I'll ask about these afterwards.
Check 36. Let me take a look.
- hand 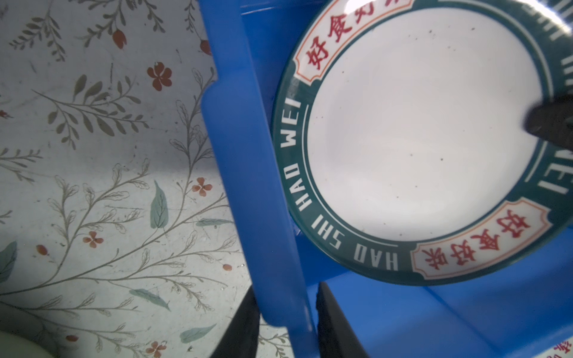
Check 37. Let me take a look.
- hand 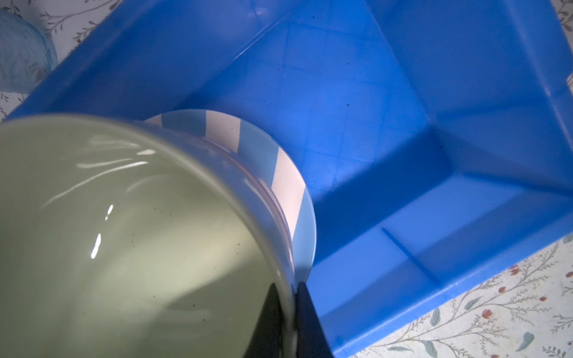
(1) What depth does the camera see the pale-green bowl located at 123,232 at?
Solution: 12.1 cm
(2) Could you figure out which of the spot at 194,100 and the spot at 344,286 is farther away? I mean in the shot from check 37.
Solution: the spot at 194,100
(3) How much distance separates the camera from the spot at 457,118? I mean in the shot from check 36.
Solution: 14.0 cm
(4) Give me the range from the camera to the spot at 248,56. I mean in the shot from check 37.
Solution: 19.5 cm
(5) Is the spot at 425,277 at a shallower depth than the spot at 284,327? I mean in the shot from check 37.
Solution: no
